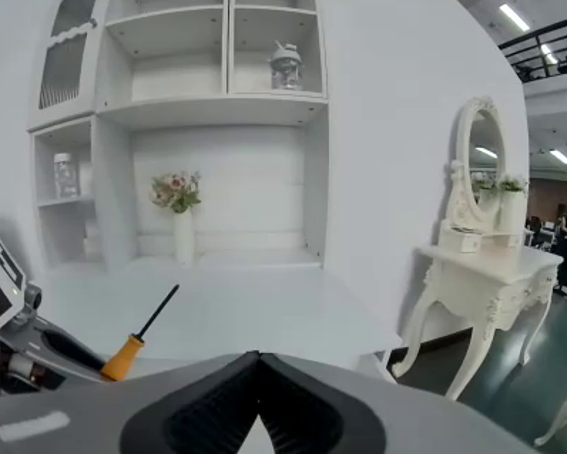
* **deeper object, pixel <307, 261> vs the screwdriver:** Pixel <307, 261>
